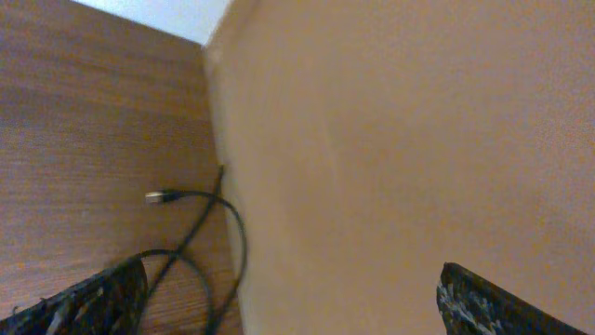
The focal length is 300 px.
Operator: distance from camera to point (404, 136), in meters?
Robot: about 0.218 meters
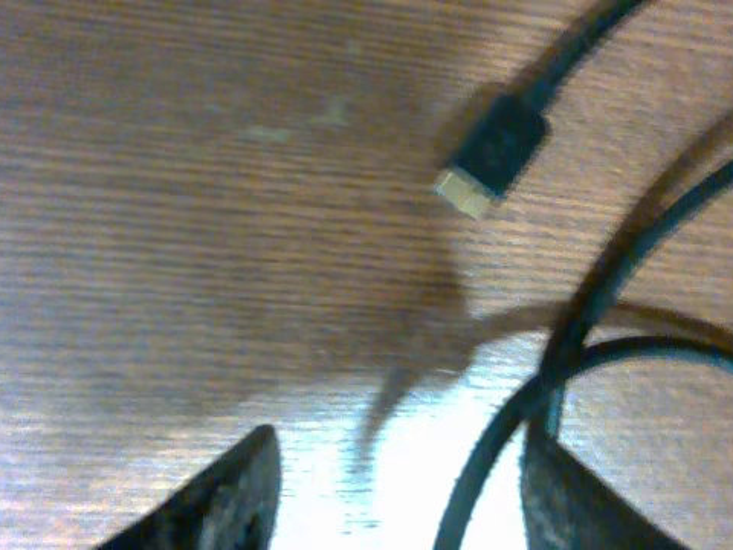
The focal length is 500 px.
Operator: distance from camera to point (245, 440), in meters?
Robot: about 0.085 meters
